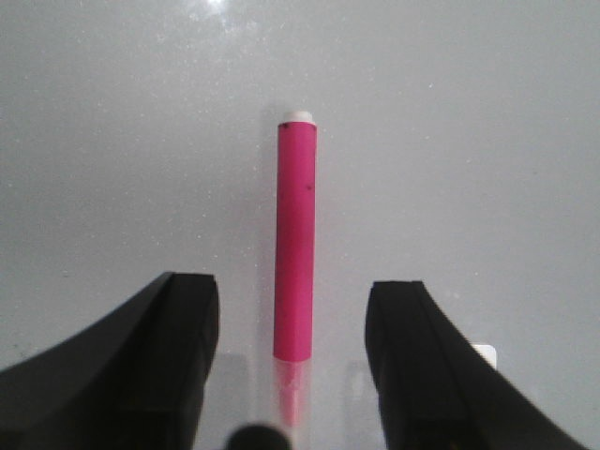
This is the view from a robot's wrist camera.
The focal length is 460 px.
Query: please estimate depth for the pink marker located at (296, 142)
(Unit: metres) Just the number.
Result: 0.177
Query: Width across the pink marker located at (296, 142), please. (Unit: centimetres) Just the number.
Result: 1.4
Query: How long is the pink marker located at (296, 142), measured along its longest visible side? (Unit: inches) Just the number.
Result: 3.9
